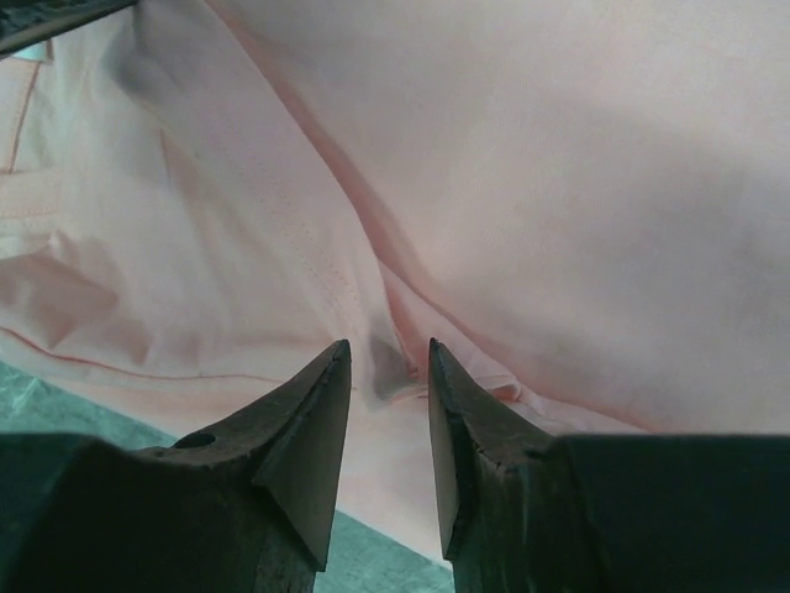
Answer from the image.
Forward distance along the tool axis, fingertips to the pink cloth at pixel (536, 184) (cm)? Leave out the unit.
4.2
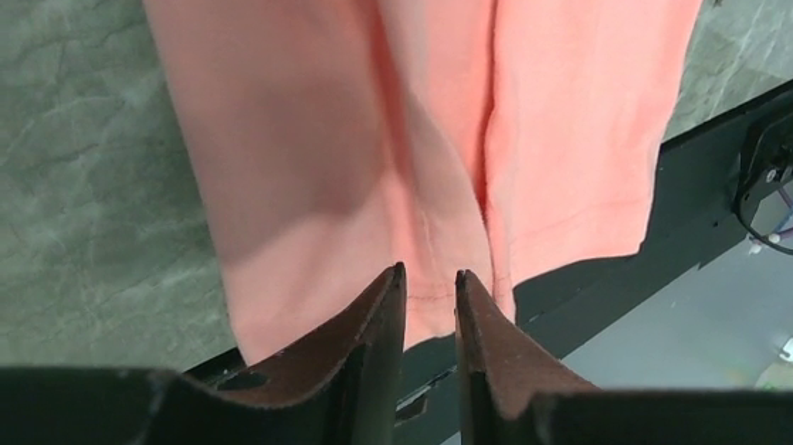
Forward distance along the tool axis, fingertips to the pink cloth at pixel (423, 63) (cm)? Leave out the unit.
6.3
